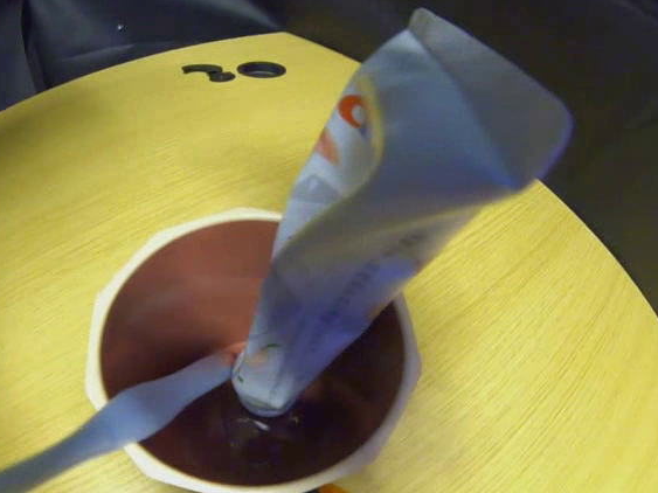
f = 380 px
Find the real distance, not the image one, between the point at (440,335) and the point at (236,104).
They're about 289 millimetres apart.
Find the real distance, not the image one, between the point at (132,188) and the point at (278,193).
They're about 104 millimetres apart.
Find the real distance, not the image one, between the point at (1,372) and the point at (222,39).
They're about 629 millimetres apart.
Could you estimate how much farther the point at (278,193) is from the camera than the point at (1,372)?
119 millimetres behind.
Going by depth from the camera, is the point at (440,335) the nearer one relative to the point at (236,104)? Yes or no?
yes
